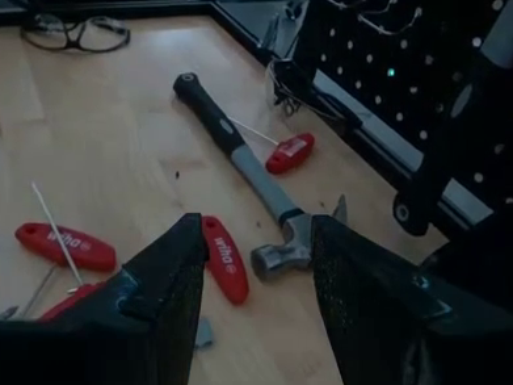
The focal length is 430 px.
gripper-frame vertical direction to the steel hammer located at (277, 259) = Down
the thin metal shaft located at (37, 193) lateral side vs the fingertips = Left
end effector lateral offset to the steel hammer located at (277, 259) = Right: 0.036 m
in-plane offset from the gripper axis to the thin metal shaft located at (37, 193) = Left: 0.161 m, down: 0.100 m
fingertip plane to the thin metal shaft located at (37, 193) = 0.229 m
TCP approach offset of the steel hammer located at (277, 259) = 0.177 m
